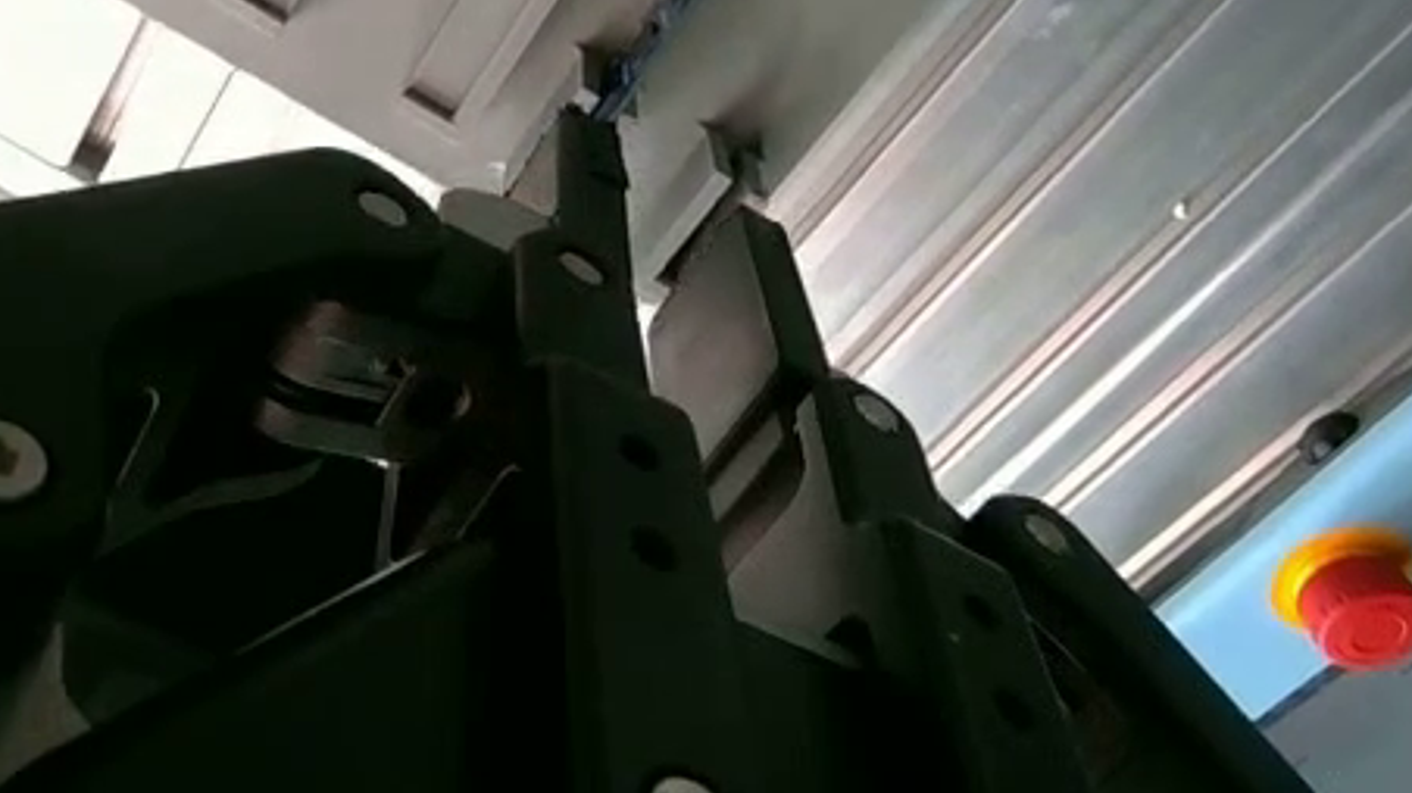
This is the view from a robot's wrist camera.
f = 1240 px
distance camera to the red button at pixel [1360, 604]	31 cm.
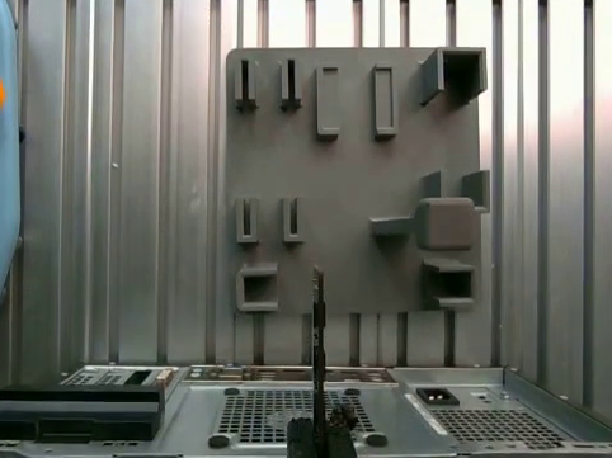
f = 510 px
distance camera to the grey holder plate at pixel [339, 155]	41 cm.
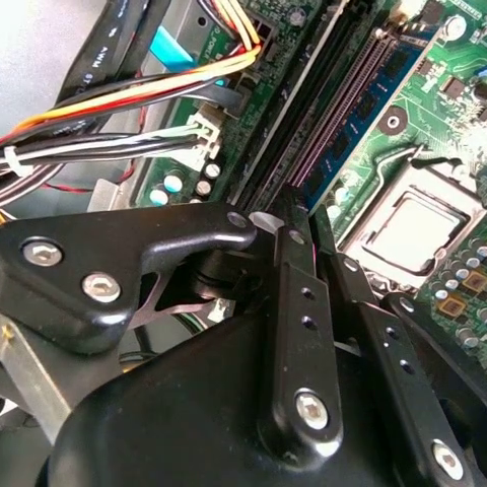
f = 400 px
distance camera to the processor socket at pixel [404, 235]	19 cm.
